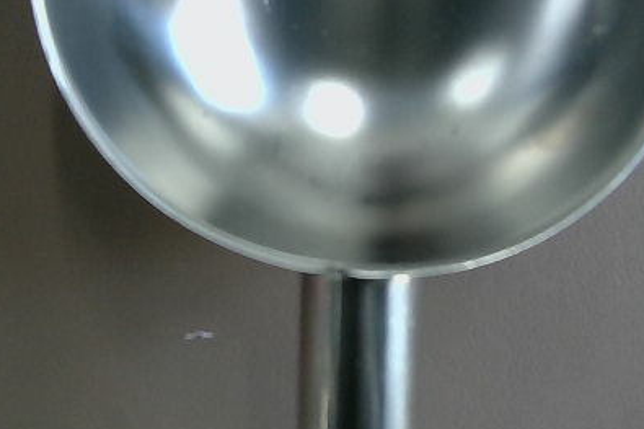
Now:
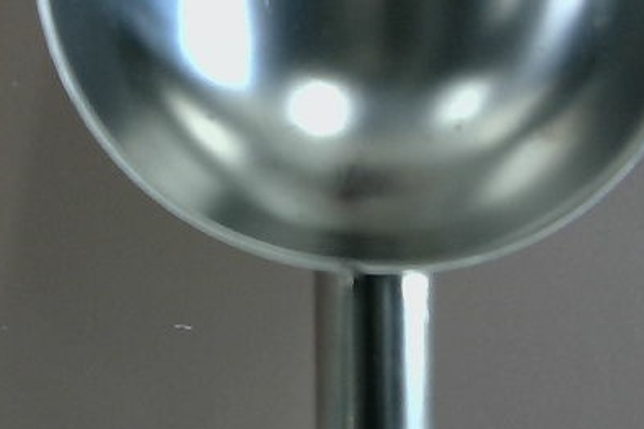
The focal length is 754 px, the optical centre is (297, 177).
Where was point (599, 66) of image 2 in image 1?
moved
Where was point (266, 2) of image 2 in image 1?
moved
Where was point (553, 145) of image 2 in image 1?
moved
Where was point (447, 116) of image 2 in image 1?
moved
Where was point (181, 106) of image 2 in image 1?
moved
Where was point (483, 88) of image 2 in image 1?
moved
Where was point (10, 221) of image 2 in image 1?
out of view
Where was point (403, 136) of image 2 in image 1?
moved
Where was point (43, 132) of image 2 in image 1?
out of view
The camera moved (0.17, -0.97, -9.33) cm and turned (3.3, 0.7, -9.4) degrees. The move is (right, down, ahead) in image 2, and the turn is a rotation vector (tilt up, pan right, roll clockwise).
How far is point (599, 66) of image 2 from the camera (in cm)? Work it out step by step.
In image 1: it moved, so can't triangulate
Depth ≈ 13.0 cm
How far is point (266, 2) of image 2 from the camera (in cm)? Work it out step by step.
In image 1: it moved, so can't triangulate
Depth ≈ 12.5 cm
